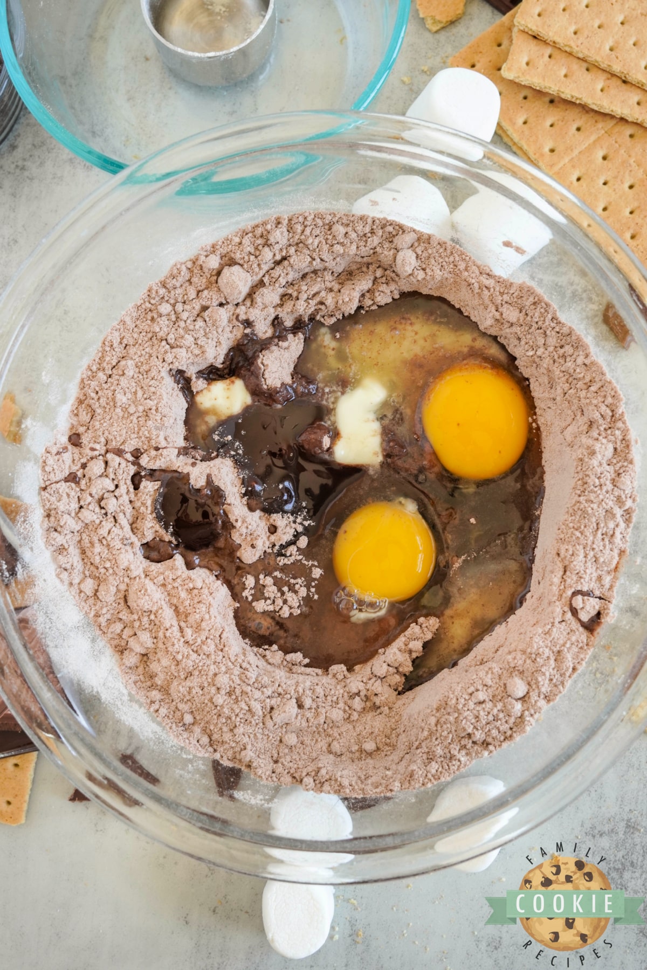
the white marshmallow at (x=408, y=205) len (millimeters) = 31
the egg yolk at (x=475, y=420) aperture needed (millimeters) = 42
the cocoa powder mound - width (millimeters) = 202
